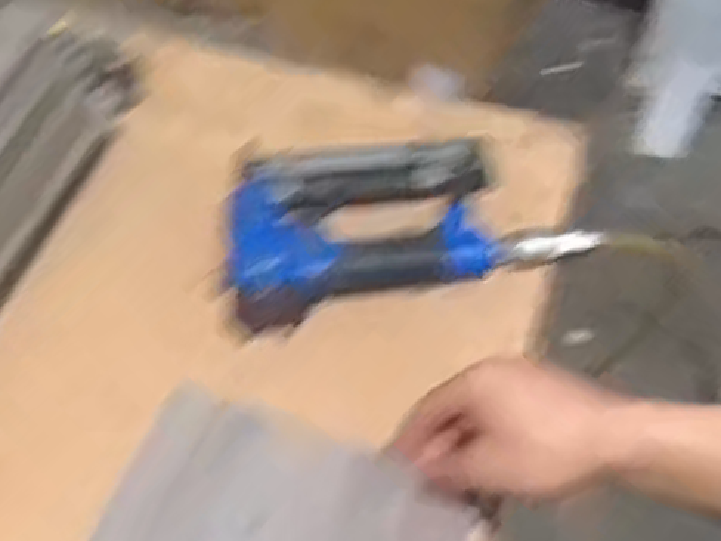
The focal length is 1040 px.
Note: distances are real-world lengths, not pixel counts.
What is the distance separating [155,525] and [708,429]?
0.932 ft

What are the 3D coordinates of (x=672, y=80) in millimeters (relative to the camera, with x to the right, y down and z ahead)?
(618, -375, 2075)

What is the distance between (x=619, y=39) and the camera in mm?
2025

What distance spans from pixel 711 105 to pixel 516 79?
1.339 ft

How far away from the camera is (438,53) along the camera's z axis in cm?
202.2

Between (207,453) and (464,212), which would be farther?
(464,212)

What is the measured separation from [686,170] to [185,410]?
1782 millimetres

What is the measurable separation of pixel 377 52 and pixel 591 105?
1.478 ft

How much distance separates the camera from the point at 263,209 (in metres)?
0.687

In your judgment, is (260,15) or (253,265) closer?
(253,265)

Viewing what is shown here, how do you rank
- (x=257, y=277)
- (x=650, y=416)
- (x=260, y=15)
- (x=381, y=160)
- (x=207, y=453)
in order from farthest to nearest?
(x=260, y=15)
(x=381, y=160)
(x=257, y=277)
(x=207, y=453)
(x=650, y=416)

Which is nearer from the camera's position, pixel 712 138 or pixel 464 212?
pixel 464 212

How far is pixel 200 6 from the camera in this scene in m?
2.145

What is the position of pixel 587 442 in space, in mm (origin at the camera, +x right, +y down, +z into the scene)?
(106, 81, 484)

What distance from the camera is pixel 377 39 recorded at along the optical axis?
6.695 ft

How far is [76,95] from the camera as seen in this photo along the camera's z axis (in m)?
0.710

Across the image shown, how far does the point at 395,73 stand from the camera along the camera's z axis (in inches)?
81.91

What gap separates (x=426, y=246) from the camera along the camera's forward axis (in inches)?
28.03

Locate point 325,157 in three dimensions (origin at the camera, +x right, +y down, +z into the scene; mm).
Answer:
(-24, -78, 724)

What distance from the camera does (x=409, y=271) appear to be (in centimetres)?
70.0

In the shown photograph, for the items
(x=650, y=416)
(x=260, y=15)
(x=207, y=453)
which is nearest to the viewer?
(x=650, y=416)

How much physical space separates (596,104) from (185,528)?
1746 millimetres

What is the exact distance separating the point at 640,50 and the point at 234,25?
2.712ft
